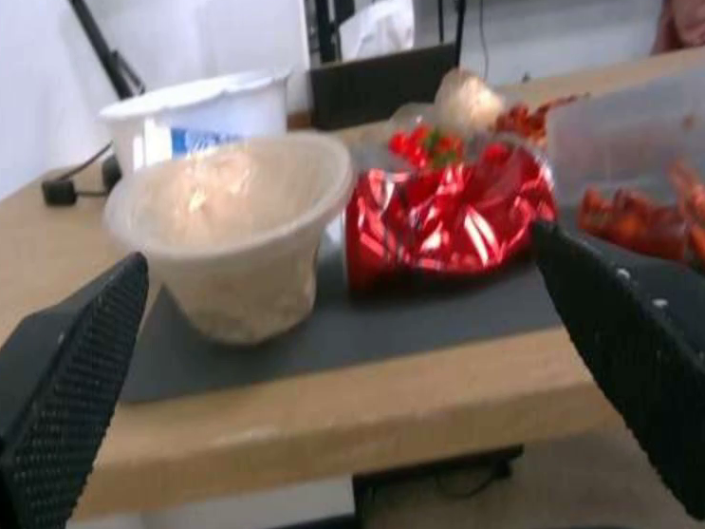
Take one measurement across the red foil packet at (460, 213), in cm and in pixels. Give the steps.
Actual size: about 12.1 cm
Edge pixels: (346, 240), (552, 193)
Size in the image = sqrt((552 - 346)^2 + (240 - 193)^2) = 211 px
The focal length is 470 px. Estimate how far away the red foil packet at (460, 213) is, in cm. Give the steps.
Depth = focal length * actual size / size in the image = 470 * 12.1 / 211 = 27.0 cm
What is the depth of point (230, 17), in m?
0.75
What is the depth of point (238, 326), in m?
0.24
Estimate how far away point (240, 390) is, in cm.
23.0
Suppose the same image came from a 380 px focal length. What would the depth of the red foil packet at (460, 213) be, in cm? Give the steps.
Depth = focal length * actual size / size in the image = 380 * 12.1 / 211 = 21.8 cm
